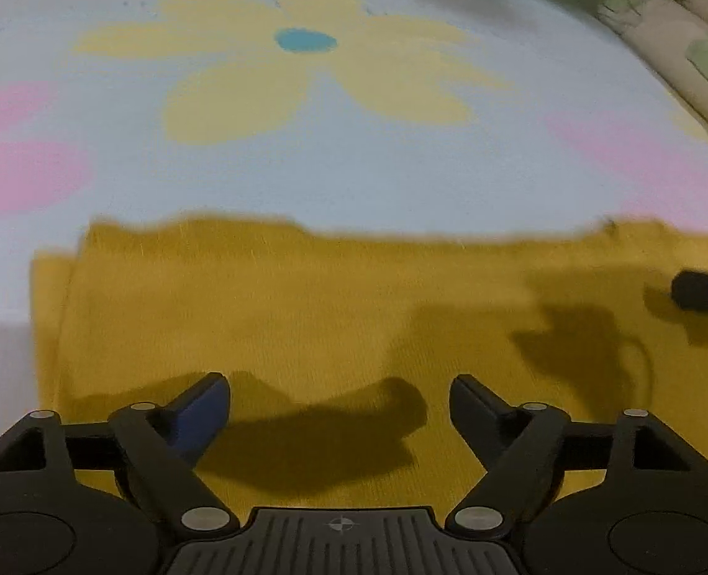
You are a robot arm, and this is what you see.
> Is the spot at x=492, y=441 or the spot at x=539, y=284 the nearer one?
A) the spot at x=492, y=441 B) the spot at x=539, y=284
A)
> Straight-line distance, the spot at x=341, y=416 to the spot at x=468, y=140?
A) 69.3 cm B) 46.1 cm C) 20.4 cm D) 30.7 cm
C)
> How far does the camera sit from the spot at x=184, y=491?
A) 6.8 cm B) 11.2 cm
A)
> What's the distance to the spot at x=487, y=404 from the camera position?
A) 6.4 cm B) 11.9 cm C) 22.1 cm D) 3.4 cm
B)
